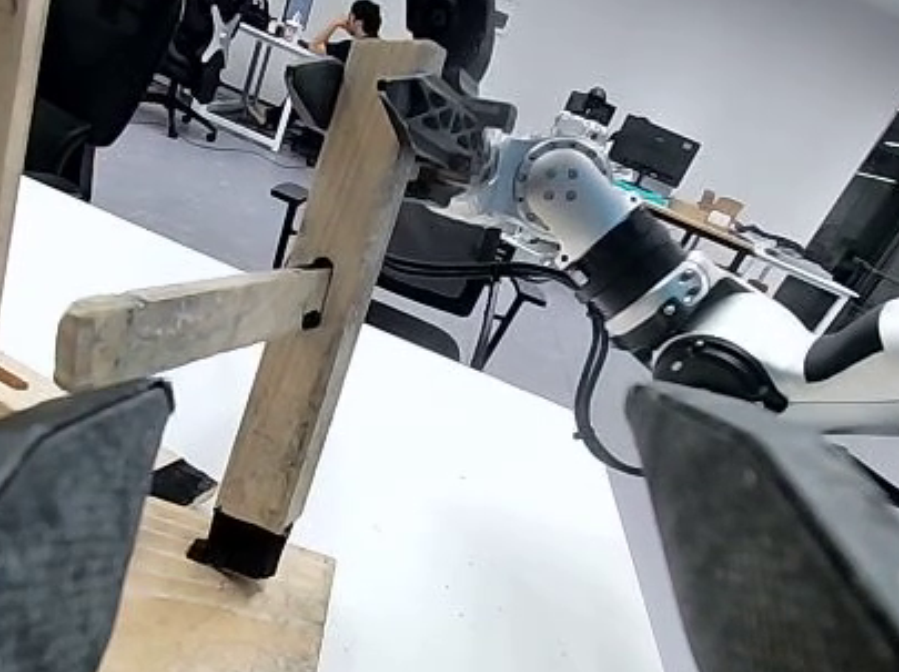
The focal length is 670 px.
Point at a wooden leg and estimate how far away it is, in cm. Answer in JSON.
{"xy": [367, 163], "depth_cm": 25.9}
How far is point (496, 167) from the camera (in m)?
0.375
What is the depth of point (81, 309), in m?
0.148
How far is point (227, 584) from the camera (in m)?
0.316
